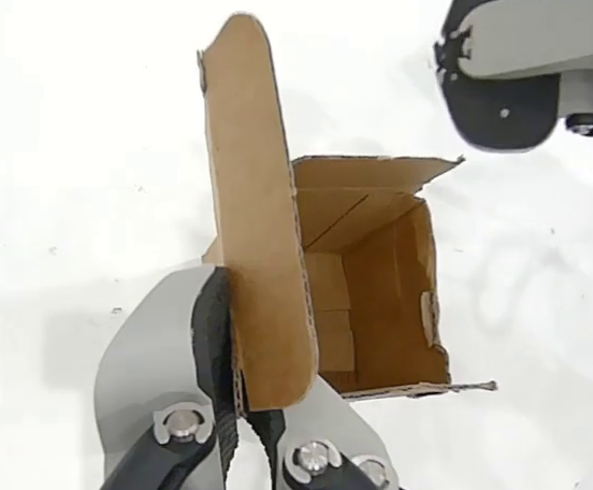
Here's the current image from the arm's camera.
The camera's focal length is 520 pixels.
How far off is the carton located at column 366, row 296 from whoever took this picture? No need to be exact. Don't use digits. Ten inches
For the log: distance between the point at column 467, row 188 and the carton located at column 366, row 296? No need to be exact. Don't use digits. Five inches
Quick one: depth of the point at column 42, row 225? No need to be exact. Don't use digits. Nine inches
